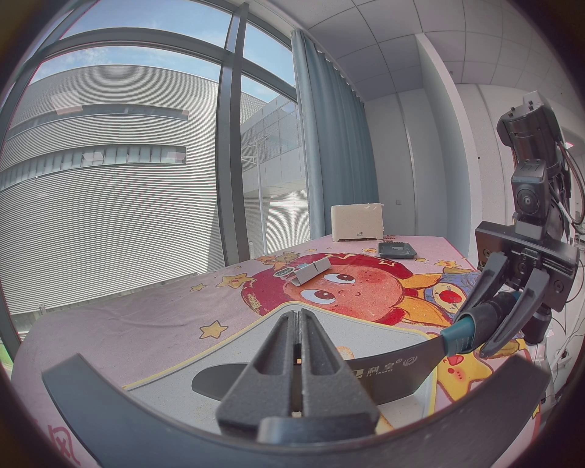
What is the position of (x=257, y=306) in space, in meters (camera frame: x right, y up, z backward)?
(-0.051, -0.109, -0.221)

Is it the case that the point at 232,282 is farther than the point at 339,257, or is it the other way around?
the point at 339,257

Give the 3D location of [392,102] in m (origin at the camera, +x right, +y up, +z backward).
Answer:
(1.916, 2.480, -2.144)

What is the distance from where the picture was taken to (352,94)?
6.327 feet

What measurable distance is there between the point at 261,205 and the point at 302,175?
19.66 inches

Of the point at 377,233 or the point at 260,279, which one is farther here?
the point at 377,233

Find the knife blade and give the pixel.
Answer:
[390,372]

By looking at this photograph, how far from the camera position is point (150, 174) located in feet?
1.817

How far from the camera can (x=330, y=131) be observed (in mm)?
1134

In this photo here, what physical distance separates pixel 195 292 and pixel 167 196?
2.012 ft

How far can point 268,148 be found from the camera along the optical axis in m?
1.017

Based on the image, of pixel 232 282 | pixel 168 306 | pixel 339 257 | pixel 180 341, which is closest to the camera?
pixel 180 341

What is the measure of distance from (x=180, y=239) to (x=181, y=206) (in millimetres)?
166

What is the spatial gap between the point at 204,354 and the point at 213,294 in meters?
0.148

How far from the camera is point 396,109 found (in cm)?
213.9

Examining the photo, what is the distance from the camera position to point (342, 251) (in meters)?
0.496

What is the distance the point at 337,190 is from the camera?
1.165 meters

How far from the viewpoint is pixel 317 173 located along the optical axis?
3.458 feet
